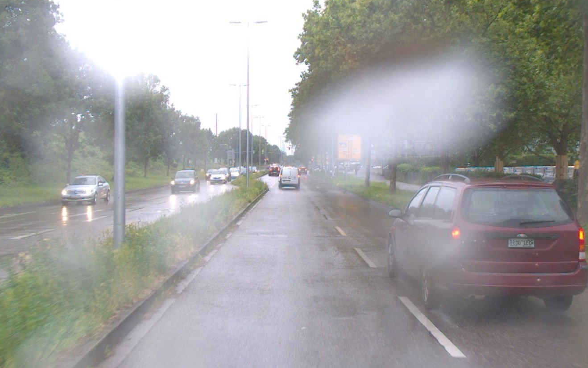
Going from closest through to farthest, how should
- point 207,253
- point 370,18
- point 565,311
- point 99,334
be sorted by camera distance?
point 99,334, point 565,311, point 207,253, point 370,18

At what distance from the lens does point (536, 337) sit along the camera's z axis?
273 inches

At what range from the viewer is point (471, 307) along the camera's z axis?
719 centimetres

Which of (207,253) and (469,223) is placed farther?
(207,253)

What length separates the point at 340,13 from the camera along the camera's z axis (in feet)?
95.7

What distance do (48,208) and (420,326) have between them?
113 ft

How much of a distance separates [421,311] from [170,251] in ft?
12.0

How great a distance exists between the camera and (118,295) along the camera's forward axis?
292 inches

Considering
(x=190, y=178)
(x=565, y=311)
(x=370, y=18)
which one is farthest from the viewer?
(x=190, y=178)

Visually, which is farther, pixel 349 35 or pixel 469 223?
pixel 349 35

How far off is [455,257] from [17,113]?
35.2m

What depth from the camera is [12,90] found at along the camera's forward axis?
41.8 meters

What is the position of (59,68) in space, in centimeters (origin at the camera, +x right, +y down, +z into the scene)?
(-1305, -613, 4013)

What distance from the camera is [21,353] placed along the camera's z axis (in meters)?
4.58

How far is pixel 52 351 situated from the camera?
4.86 meters

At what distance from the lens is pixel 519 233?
706 centimetres

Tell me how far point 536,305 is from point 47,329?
4.59m

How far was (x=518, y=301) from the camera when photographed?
7.01 m

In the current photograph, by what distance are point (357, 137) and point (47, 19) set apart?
44643 mm

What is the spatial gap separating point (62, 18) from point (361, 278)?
119 ft

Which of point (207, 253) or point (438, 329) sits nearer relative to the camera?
point (438, 329)

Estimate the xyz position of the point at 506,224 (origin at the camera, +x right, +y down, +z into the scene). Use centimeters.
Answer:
(207, 37, 700)

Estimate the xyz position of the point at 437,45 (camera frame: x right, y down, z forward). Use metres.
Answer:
(5.30, -4.87, 26.45)
